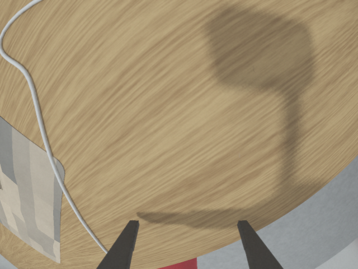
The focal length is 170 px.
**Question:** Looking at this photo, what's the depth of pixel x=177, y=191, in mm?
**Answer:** 125 mm

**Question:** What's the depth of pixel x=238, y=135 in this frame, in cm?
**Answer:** 10.6 cm

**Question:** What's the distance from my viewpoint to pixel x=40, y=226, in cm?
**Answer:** 16.4 cm

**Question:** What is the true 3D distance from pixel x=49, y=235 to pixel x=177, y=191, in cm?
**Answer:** 21.4 cm

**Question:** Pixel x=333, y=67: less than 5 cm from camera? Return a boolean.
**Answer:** false

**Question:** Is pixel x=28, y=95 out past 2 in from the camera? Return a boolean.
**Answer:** true

